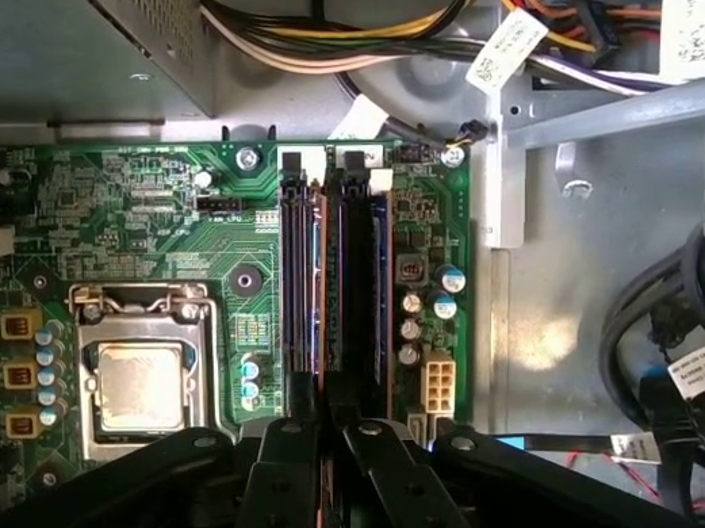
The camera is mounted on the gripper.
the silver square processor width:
3.0 cm.
